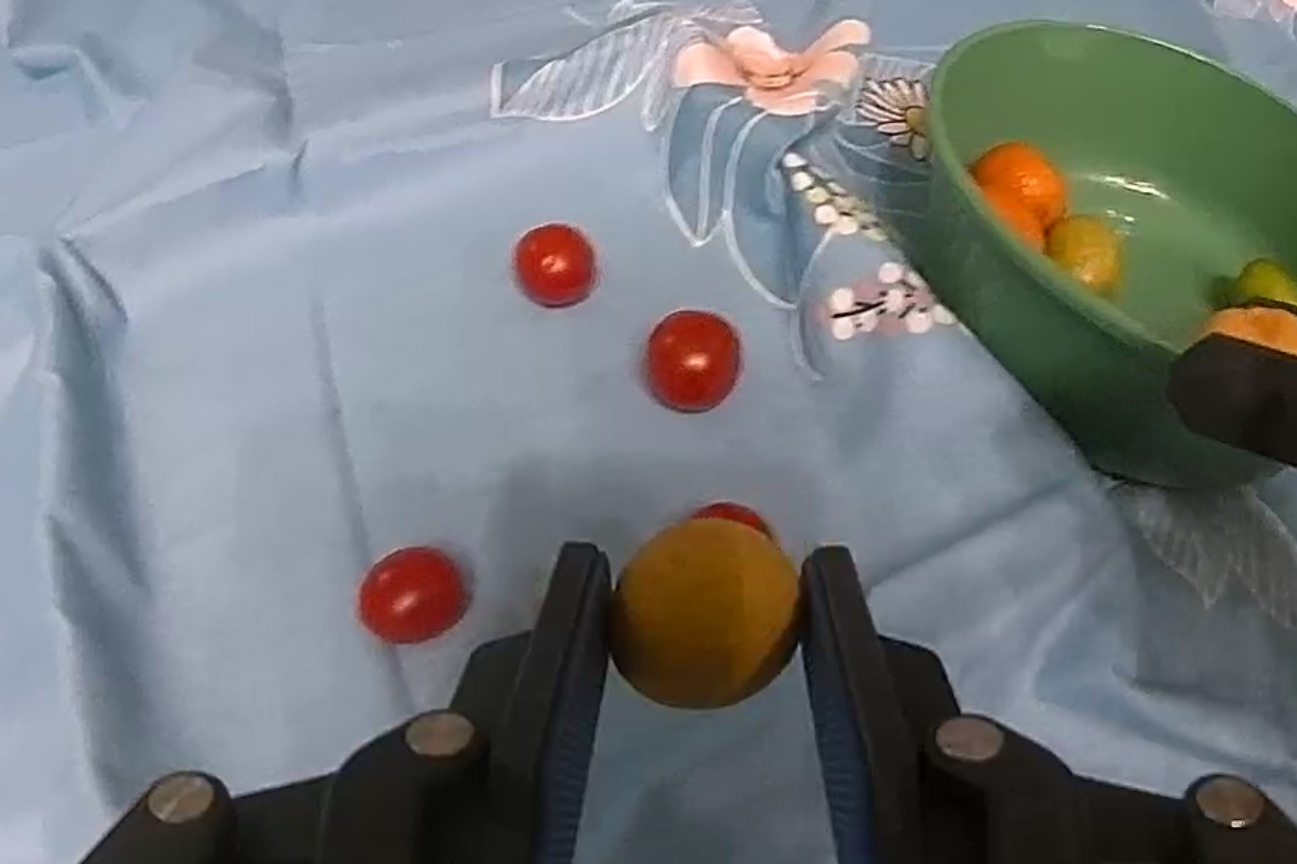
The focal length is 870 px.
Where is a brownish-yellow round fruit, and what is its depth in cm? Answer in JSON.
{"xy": [709, 594], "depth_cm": 10.6}
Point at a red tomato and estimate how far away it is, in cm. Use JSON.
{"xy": [410, 594], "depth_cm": 20.9}
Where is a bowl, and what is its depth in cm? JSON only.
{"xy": [1204, 167], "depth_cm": 34.3}
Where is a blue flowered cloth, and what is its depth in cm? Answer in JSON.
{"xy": [128, 314], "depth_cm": 27.7}
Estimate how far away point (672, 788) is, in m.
0.196
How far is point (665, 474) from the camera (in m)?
0.260
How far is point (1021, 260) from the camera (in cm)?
22.4
